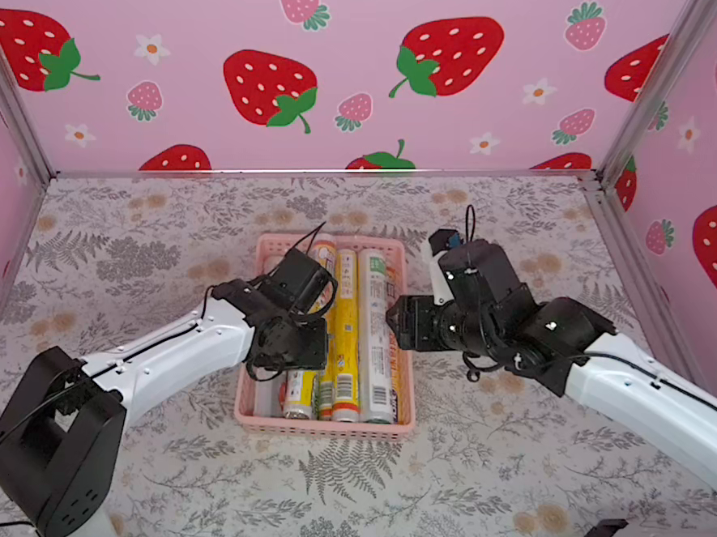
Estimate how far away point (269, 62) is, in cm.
108.2
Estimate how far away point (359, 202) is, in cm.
119.7
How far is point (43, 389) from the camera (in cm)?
46.9
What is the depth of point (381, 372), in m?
0.872
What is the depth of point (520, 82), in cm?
111.7
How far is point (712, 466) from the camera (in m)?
0.457
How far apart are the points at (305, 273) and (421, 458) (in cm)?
37.8
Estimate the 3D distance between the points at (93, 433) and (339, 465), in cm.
51.0
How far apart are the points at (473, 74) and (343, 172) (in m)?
0.328
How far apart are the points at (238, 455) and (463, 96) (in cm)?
76.0
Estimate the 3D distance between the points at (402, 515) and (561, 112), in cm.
81.1
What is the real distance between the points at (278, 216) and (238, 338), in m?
0.594
